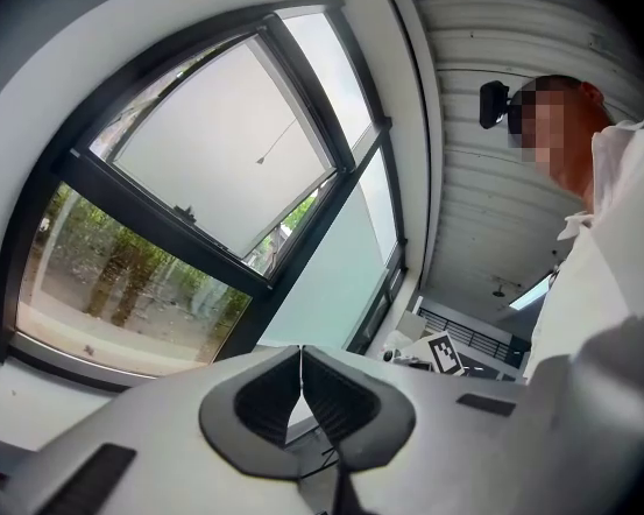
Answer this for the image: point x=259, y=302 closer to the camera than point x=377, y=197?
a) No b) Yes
b)
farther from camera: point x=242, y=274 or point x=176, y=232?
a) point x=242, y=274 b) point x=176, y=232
a)
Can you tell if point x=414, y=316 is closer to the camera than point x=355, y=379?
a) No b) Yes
a)
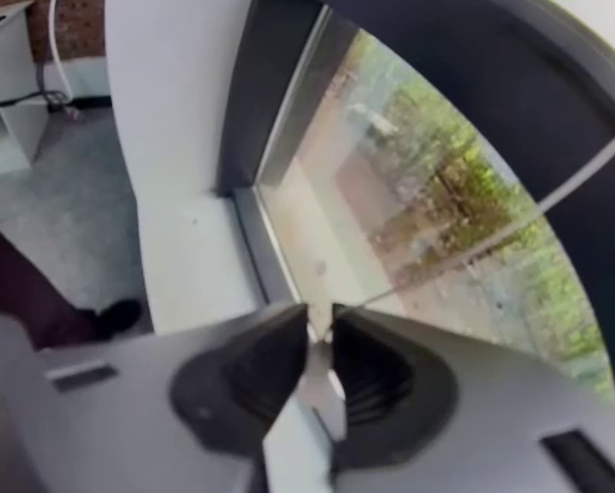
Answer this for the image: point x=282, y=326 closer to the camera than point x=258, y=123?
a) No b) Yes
b)
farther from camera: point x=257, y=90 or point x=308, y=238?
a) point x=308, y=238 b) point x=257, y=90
a)
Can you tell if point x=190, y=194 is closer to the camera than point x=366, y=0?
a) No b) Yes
a)
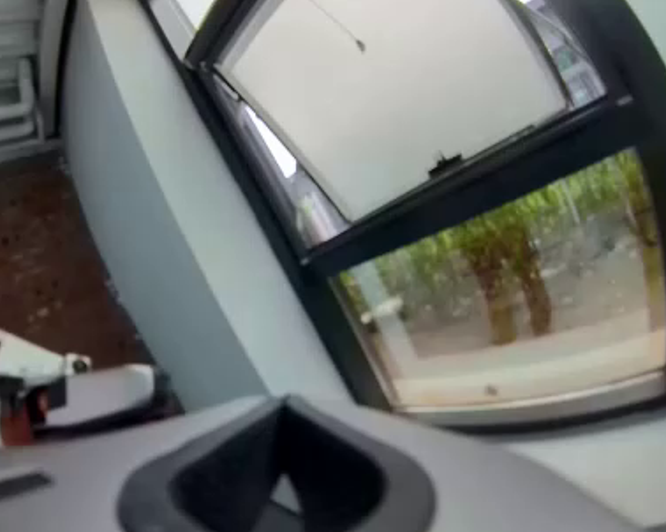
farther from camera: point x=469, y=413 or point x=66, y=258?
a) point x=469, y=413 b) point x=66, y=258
b)
